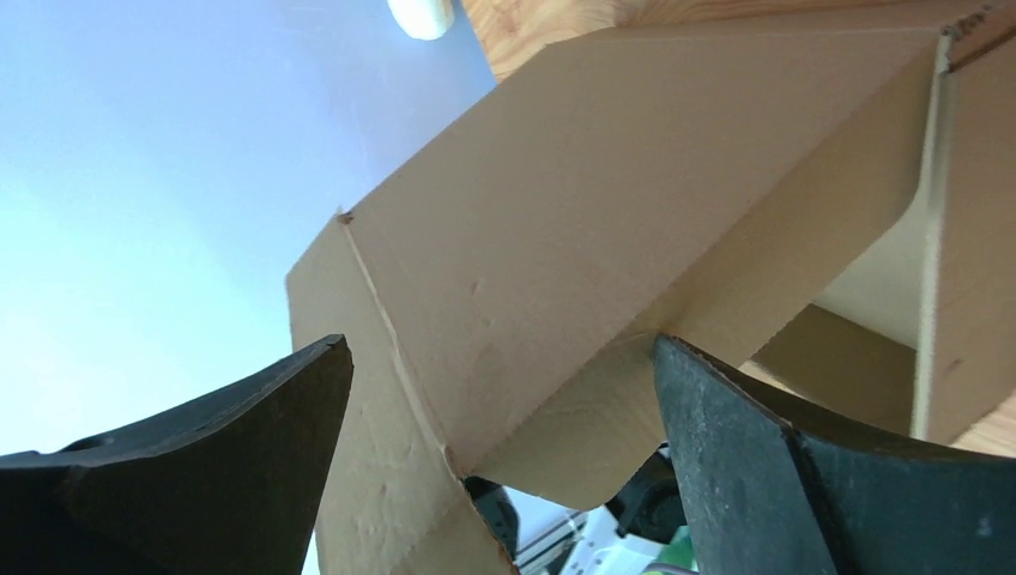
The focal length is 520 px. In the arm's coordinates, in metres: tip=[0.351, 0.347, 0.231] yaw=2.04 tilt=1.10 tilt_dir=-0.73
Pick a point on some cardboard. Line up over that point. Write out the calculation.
Cardboard: pixel (654, 192)
Going straight down, the gripper lands at: (536, 317)
Error right in the picture ~ -0.017 m (as if seen from straight overhead; perspective puts the point's pixel right of the landing spot)
Error up in the picture ~ 0.003 m
Picture right, in the arm's axes = (cos(yaw), sin(yaw)) = (cos(2.04), sin(2.04)) = (-0.452, 0.892)
Picture up, in the arm's axes = (-sin(yaw), cos(yaw)) = (-0.892, -0.452)
Move = error right * picture right + error up * picture up = -0.017 * (-0.452, 0.892) + 0.003 * (-0.892, -0.452) = (0.005, -0.017) m
Goal = tip + move = (0.351, 0.347) + (0.005, -0.017) = (0.356, 0.330) m
Distance to move = sqrt(0.005**2 + (-0.017)**2) = 0.018 m
Already lined up (within 0.02 m)? 0.018 < 0.02, so yes
